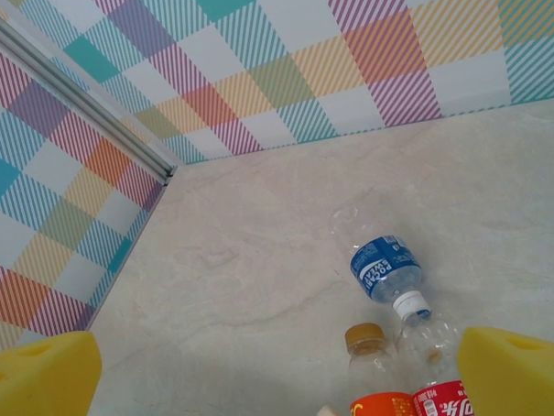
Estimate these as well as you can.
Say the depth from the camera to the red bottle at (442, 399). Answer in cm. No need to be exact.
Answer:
28 centimeters
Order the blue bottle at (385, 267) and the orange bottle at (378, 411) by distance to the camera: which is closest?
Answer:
the orange bottle
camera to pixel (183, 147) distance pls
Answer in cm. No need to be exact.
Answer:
85 centimeters
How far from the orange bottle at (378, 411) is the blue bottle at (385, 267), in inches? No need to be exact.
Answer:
5 inches
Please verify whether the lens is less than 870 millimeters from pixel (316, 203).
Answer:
yes
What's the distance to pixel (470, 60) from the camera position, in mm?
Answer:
458 millimeters
